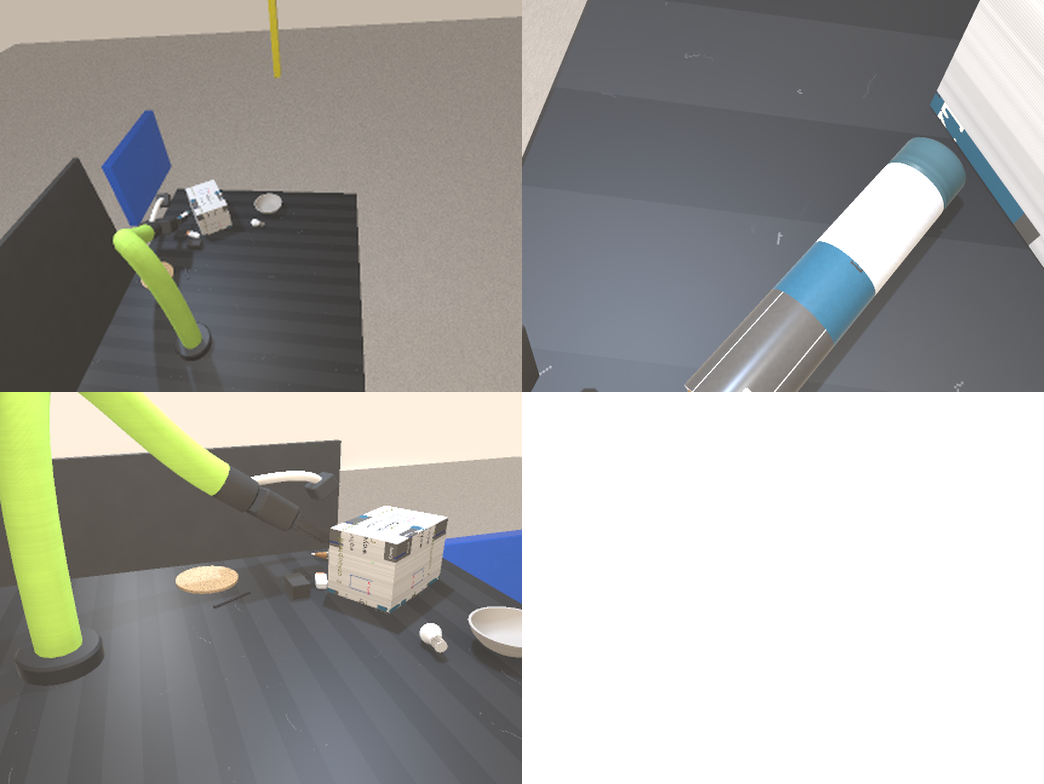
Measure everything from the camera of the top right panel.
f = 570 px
Input: What's the camera depth reading for the marker?
Options: 2.5 inches | 6.3 inches | 10.1 inches | 4.0 inches
Output: 4.0 inches
